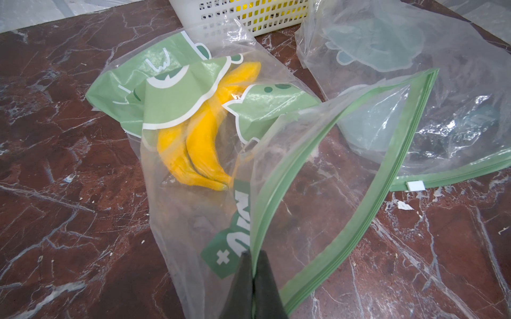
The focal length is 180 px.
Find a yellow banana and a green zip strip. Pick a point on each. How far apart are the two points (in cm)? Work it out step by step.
Yellow banana: pixel (206, 120), depth ≈ 18.9 cm
Green zip strip: pixel (430, 178), depth ≈ 21.1 cm
Difference in the image plane ≈ 26.4 cm
Depth difference = 21.1 - 18.9 = 2.2 cm
Distance = sqrt(difference in the image plane^2 + depth difference^2) = sqrt(26.4^2 + 2.2^2) = 26.5 cm
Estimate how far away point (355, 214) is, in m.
0.194
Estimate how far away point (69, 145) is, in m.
0.232
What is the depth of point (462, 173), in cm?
21.0
